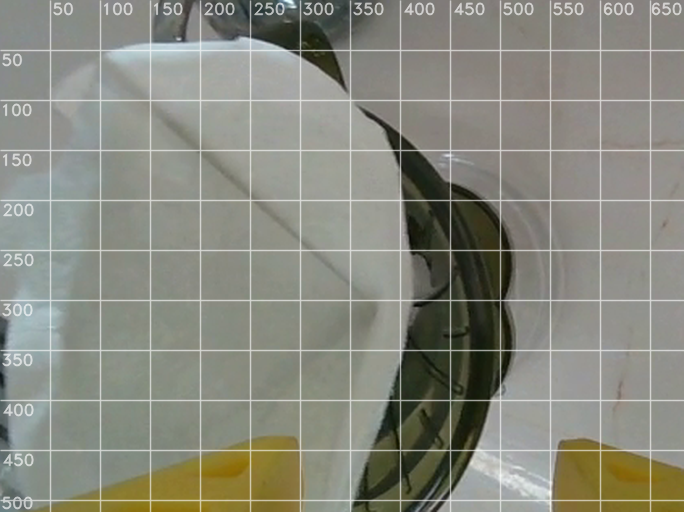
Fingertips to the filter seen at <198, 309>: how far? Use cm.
About 6.6 cm straight-line.

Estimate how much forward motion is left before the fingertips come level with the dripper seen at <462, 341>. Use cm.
About 3.6 cm along the axis.

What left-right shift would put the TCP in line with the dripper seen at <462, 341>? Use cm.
Maybe 0.7 cm right.

